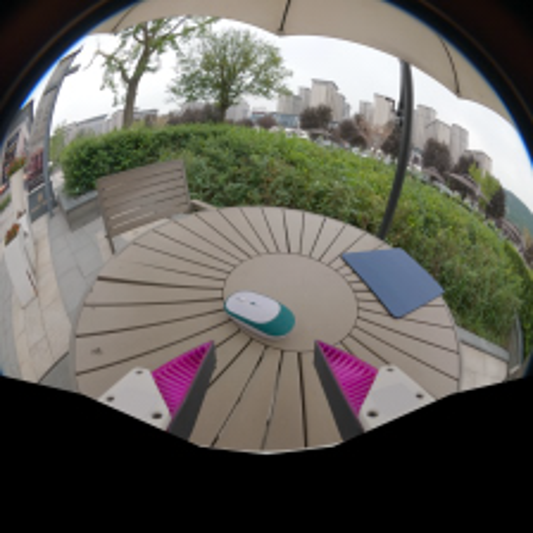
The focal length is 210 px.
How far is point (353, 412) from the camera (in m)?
0.07
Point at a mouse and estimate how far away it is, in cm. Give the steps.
Pixel: (262, 315)
Endpoints: (228, 301), (292, 327)
Apparent size = sqrt((292 - 228)**2 + (327 - 301)**2) = 69 px
Real size ~ 9.8 cm
Depth = focal length * real size / apparent size = 210 * 9.8 / 69 = 29.8 cm
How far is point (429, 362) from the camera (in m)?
0.24
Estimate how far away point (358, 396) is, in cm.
8.0
